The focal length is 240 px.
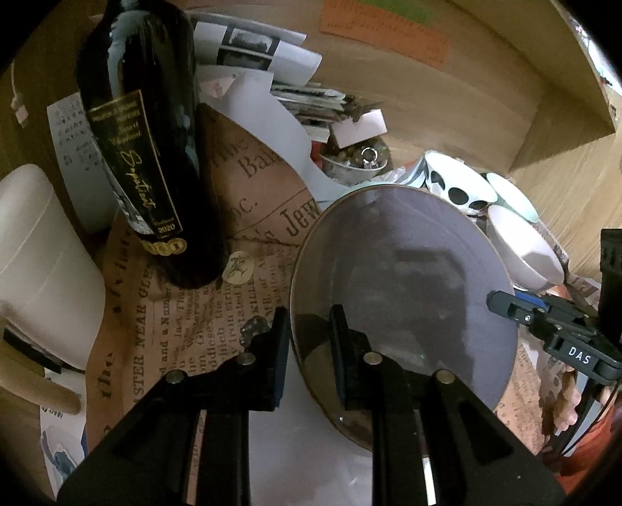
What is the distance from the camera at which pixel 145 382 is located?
130 millimetres

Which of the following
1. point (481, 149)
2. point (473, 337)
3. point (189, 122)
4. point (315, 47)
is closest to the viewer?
point (189, 122)

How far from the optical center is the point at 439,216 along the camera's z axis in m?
0.186

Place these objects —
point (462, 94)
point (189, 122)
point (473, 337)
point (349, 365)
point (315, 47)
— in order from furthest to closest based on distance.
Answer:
point (462, 94)
point (315, 47)
point (473, 337)
point (189, 122)
point (349, 365)

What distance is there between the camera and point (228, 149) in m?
0.170

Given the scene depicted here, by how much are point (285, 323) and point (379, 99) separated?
350mm

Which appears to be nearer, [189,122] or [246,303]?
[189,122]

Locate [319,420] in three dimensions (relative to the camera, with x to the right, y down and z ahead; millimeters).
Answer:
(6, 111, 128)

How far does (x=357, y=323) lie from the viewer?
0.146m

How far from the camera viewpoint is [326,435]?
12.1cm

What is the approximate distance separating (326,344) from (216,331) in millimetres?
87

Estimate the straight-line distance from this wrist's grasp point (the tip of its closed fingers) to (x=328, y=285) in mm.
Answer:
24

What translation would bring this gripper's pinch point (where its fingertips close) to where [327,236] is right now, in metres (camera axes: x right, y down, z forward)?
(0.011, -0.044, 0.023)

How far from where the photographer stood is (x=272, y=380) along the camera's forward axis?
72 millimetres

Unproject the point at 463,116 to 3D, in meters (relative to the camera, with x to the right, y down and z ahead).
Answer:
(0.285, -0.250, 0.327)

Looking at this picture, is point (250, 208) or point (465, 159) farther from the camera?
point (465, 159)

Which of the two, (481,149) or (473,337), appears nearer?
(473,337)

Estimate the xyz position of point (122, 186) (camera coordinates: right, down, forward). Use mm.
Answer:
(-107, -36, 101)

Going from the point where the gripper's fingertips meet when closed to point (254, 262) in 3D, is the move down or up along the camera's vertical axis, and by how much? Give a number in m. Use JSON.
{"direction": "up", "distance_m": 0.025}

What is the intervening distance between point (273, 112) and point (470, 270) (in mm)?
220

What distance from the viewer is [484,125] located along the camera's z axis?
0.338m

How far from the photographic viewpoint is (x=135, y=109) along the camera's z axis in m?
0.074

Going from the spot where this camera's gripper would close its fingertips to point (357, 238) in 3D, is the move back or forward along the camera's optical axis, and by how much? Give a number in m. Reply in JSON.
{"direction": "forward", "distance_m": 0.038}

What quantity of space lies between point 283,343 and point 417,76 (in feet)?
1.310

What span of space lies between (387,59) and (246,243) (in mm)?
322

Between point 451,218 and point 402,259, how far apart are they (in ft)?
0.207

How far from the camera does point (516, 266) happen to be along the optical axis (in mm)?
205
